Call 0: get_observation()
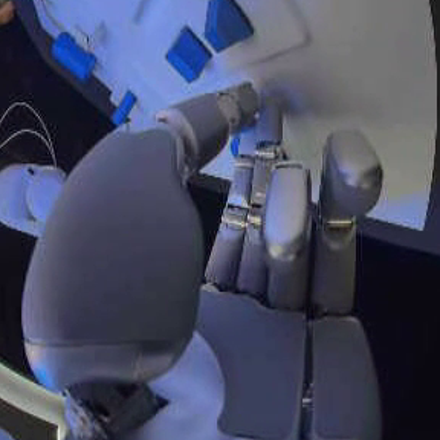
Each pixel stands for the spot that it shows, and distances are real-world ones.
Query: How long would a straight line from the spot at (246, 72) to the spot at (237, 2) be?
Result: 0.045 m
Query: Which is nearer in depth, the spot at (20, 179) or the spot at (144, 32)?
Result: The spot at (144, 32)
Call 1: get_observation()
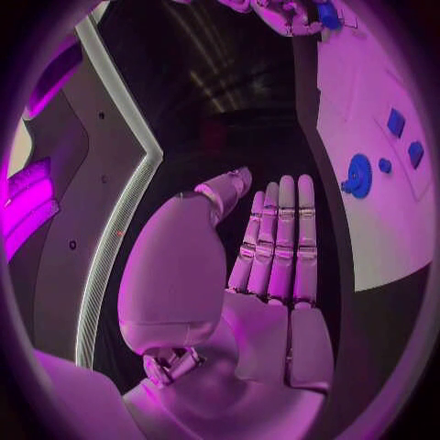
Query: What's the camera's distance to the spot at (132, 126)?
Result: 1.372 m
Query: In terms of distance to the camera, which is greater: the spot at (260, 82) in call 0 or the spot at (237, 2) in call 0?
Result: The spot at (260, 82) in call 0
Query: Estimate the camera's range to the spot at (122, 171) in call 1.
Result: 1.358 m
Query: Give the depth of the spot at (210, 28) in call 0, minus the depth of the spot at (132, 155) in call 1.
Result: -1.397 m
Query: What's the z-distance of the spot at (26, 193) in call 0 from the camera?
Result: 0.288 m
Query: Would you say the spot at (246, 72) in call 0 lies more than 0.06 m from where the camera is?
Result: Yes
